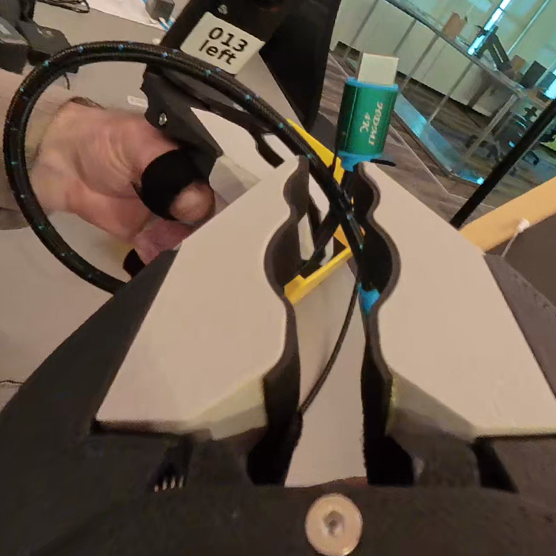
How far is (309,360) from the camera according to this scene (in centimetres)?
49.5

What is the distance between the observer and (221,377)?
7.4 centimetres

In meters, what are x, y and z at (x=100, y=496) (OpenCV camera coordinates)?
(-0.020, 0.025, 0.063)

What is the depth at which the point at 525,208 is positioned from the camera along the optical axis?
44.1 cm

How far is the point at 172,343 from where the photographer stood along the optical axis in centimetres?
8.0

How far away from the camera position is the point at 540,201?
17.34 inches

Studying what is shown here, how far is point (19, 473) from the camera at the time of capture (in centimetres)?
6.7

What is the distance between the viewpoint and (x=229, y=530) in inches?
2.16

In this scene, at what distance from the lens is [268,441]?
38.9 centimetres

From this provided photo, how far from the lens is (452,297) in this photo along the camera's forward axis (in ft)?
0.270
